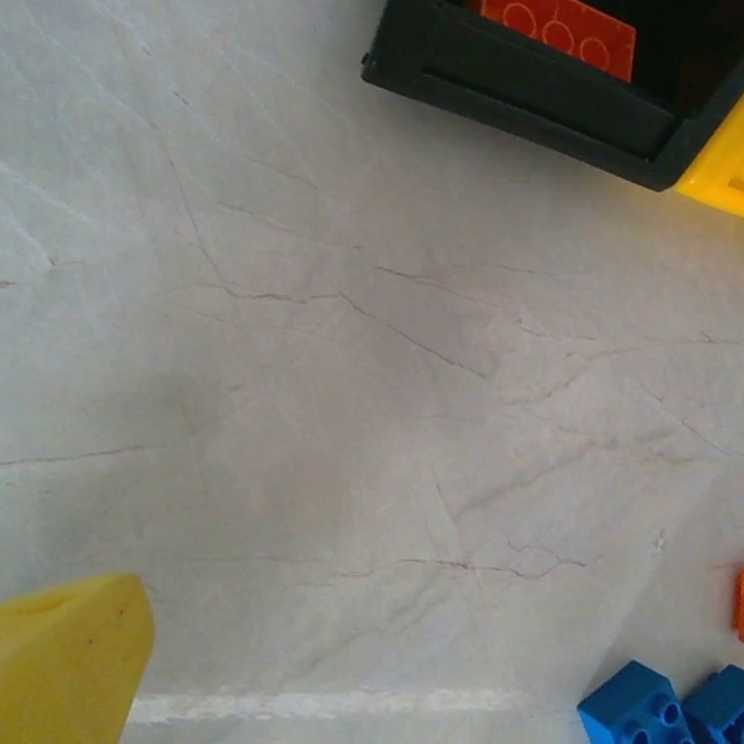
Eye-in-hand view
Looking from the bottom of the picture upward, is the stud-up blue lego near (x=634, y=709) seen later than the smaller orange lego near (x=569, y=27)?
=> No.
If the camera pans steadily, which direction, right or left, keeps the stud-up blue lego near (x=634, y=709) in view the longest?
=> Right.
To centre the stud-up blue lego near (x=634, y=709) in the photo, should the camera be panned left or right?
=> Right.
